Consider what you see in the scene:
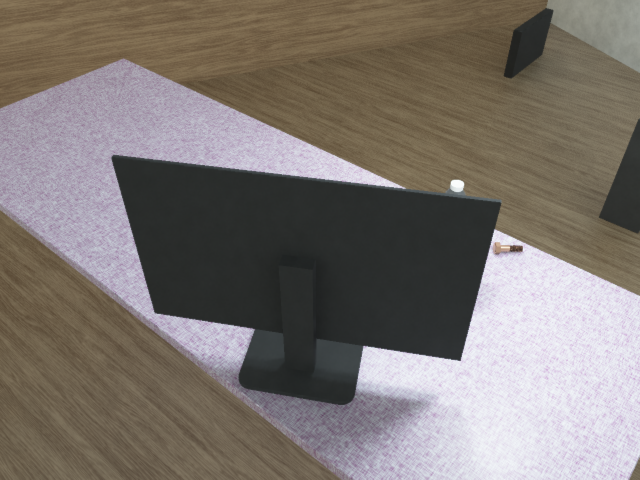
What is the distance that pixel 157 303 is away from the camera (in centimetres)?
111.1

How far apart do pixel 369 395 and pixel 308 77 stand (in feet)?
8.91

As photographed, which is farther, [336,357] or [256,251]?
[336,357]

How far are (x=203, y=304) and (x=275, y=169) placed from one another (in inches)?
24.63

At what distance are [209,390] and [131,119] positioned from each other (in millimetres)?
881

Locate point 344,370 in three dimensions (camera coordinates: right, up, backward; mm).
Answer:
(46, -245, -1116)

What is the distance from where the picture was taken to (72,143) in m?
1.72

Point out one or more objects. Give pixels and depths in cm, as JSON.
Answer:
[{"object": "monitor", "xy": [308, 266], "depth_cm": 93.9}]

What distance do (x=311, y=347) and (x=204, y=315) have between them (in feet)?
0.69

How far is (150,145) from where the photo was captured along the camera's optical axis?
1711mm

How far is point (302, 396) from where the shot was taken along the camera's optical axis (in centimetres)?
107.6

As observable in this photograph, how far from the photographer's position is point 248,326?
1103 mm

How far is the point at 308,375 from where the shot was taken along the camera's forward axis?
3.634ft

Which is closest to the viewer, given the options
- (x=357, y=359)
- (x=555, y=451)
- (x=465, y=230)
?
(x=465, y=230)

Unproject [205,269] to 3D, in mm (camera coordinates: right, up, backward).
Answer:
(-197, -51, -1022)

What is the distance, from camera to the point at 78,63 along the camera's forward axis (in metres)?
3.14

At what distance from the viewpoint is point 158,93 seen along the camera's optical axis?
194.3 cm

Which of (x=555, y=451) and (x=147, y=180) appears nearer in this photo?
(x=147, y=180)
